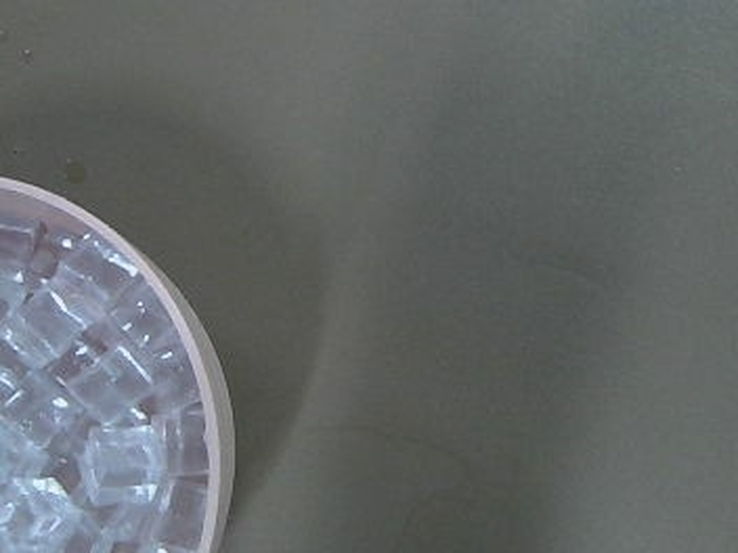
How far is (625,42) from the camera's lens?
387 mm

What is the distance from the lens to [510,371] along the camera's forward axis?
0.391 metres

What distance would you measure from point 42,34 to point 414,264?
19.9 cm

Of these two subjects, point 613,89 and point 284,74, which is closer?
point 613,89

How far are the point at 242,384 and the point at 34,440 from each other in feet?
0.280

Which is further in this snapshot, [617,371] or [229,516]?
[229,516]

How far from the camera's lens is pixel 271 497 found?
16.07 inches

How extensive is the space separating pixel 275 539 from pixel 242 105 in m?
0.182

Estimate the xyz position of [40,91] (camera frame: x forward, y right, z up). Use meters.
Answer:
(0.438, -0.147, 0.083)

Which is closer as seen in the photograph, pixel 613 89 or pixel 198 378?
pixel 198 378

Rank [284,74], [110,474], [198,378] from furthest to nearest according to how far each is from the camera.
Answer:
[284,74], [110,474], [198,378]

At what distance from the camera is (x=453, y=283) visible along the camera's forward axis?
15.63 inches

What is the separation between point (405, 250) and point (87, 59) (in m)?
0.168

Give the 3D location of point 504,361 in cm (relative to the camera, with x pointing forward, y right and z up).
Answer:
(39.1, 5.5, -3.4)

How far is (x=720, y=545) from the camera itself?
0.372 metres

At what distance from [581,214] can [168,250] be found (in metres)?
0.176

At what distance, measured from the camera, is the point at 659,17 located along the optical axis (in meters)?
0.385

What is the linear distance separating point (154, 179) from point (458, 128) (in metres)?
0.134

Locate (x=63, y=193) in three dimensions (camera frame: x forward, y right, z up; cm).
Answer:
(43.4, -13.4, 3.7)

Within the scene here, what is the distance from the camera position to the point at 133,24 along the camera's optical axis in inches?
16.96

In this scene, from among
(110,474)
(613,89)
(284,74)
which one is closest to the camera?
(110,474)

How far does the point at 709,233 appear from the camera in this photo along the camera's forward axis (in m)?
0.377

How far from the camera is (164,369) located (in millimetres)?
356
